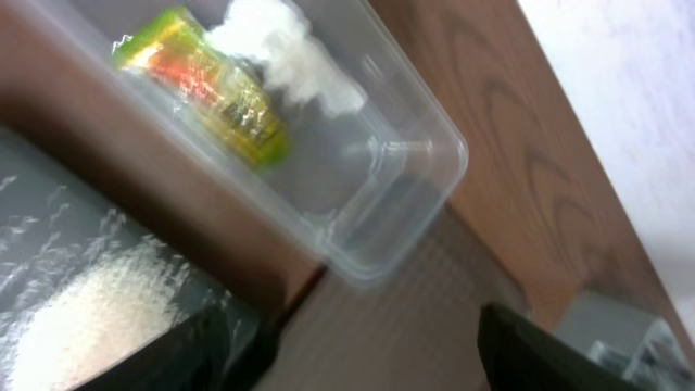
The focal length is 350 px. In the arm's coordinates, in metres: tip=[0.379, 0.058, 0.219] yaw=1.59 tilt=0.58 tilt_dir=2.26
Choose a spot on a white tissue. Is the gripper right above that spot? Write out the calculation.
White tissue: at (262, 34)
Where the gripper would land: (224, 209)
Error right in the picture ≈ 0.032 m
Error up in the picture ≈ 0.144 m
Picture right, in the arm's axes = (cos(yaw), sin(yaw)) = (cos(1.59), sin(1.59)) = (-0.019, 1.000)
Picture up, in the arm's axes = (-sin(yaw), cos(yaw)) = (-1.000, -0.019)
Move = error right × picture right + error up × picture up = 0.032 × (-0.019, 1.000) + 0.144 × (-1.000, -0.019) = (-0.145, 0.029) m
New position = tip + move = (0.379, 0.058) + (-0.145, 0.029) = (0.234, 0.087) m
Length of the move = √((-0.145)² + 0.029²) = 0.148 m
Lined up (within 0.02 m)? 0.148 ≥ 0.02, so no
